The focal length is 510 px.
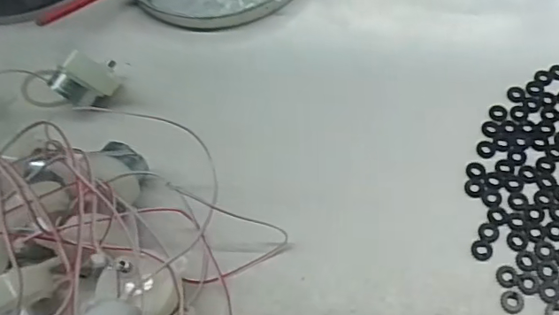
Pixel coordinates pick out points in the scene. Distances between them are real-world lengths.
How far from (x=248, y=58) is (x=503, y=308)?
0.206m

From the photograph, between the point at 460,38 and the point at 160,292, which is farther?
the point at 460,38

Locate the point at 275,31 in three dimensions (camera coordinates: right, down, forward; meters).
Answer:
(0.000, -0.080, 0.330)

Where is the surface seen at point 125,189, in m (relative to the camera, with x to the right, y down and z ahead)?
(-0.071, 0.016, 0.261)

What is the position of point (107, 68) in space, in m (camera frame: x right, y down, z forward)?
(-0.094, -0.050, 0.314)

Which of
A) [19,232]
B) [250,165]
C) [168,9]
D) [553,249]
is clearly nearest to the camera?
[553,249]

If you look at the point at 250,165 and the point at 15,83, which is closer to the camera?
the point at 250,165

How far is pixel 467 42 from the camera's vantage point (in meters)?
0.296

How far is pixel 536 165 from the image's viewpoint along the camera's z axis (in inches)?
9.76

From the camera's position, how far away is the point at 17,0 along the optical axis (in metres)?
0.349

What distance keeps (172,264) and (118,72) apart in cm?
13.9

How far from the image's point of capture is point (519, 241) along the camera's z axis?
0.230 metres

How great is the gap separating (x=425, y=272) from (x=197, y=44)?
0.197 m

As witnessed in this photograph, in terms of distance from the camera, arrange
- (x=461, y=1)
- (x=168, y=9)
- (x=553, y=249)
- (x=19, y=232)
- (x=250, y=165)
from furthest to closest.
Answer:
(x=168, y=9), (x=461, y=1), (x=250, y=165), (x=19, y=232), (x=553, y=249)

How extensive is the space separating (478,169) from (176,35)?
0.661 ft

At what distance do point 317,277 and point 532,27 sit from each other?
201mm

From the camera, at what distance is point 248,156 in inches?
11.00

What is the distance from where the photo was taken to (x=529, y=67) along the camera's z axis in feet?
0.913

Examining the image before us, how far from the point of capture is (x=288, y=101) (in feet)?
0.995

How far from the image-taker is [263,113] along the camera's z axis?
29.8cm

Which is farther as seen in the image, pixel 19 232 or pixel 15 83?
pixel 15 83

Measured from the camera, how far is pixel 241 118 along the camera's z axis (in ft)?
0.971
